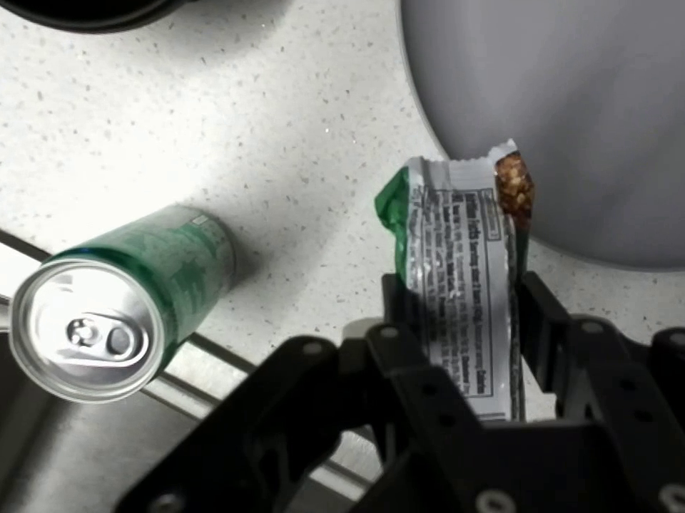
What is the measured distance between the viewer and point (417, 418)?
0.288ft

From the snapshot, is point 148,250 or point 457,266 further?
point 148,250

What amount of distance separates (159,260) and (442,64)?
0.155m

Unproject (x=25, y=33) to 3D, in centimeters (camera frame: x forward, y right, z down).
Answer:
(26.1, -15.5, -11.0)

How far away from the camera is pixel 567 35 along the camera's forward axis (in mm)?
242

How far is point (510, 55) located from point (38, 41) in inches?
9.08

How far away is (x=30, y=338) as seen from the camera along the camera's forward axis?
18.9cm

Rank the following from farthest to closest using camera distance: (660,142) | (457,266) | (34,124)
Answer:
(34,124) → (660,142) → (457,266)

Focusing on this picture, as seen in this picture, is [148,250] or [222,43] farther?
[222,43]

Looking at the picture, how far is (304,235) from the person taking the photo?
27.8 centimetres

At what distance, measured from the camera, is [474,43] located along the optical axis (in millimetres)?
245

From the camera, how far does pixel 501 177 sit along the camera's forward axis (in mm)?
163

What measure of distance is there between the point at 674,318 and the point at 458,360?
190mm

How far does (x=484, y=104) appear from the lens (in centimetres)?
25.1

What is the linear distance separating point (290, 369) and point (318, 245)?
0.168 meters

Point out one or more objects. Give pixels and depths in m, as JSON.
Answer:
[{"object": "plate", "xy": [618, 143], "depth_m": 0.252}, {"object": "can", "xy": [183, 263], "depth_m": 0.211}, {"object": "wrapped snack bar", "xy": [459, 236], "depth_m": 0.155}]

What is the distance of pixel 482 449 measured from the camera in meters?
0.079

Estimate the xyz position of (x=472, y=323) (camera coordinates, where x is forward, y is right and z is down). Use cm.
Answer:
(15.4, 3.9, 2.0)
